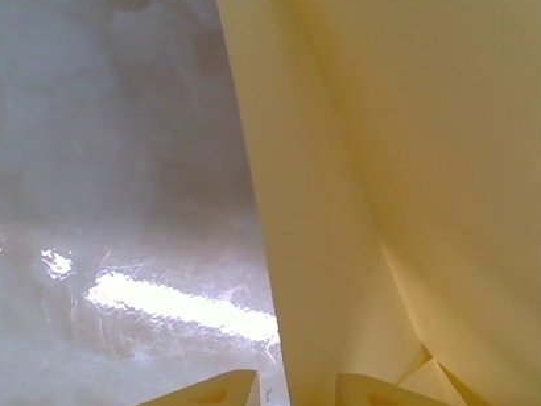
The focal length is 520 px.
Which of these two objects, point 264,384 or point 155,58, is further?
point 264,384

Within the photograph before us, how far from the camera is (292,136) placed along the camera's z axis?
0.374 feet

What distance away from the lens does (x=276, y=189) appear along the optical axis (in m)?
0.12

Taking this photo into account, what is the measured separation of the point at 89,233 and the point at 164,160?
2.5cm

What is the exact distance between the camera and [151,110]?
113mm

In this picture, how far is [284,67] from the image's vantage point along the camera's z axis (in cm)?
11.0

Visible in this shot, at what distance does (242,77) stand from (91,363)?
7.9 centimetres

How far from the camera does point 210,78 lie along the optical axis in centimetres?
11.1

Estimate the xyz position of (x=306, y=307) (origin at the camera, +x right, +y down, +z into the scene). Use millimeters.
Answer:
(9, 26, 126)

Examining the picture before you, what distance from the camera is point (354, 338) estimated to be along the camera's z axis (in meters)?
0.13

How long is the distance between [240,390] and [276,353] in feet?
0.18

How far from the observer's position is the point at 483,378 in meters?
0.14

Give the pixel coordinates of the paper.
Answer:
(462, 177)

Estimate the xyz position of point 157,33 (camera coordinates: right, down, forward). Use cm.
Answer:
(-2.3, -3.5, 10.8)

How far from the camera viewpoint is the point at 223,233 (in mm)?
122

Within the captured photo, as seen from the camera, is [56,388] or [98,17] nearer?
[98,17]

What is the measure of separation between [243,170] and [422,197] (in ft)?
0.14
